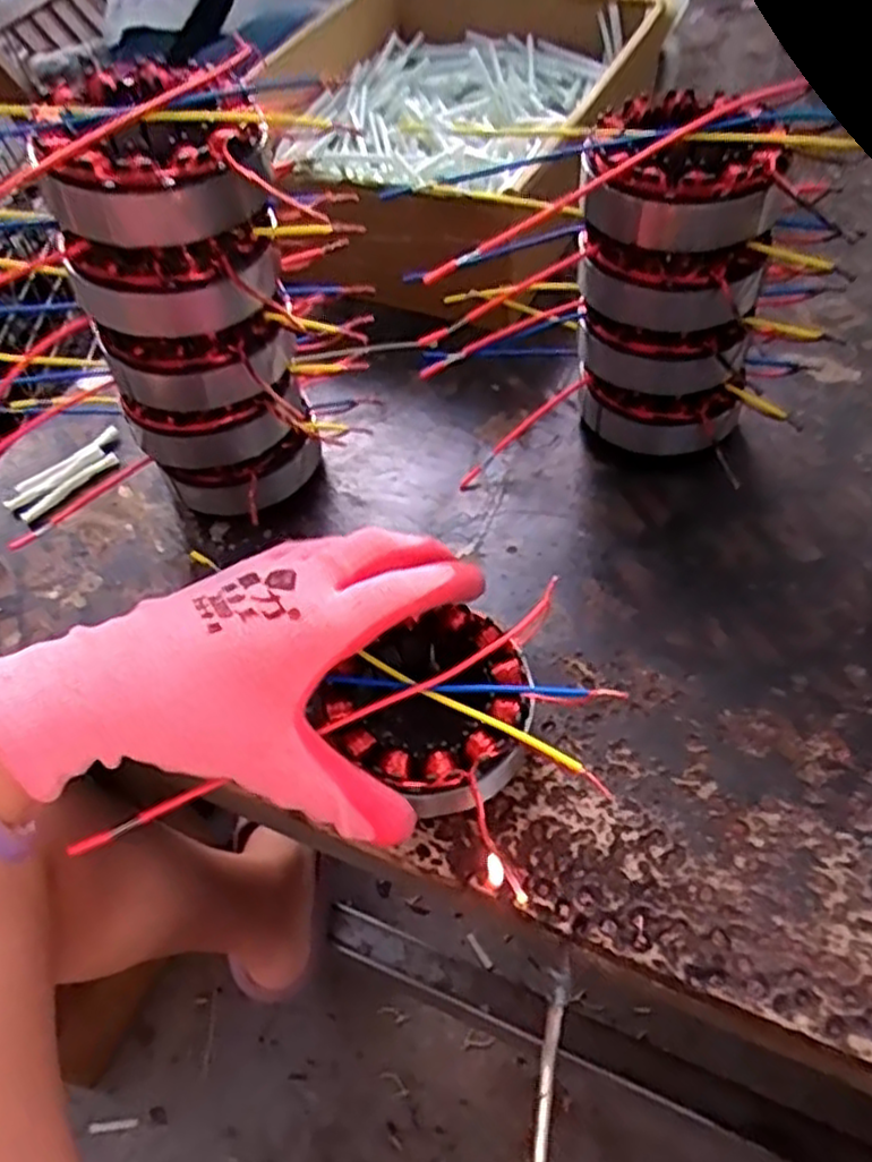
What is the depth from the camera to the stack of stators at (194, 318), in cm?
37.6
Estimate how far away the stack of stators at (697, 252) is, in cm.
39.9
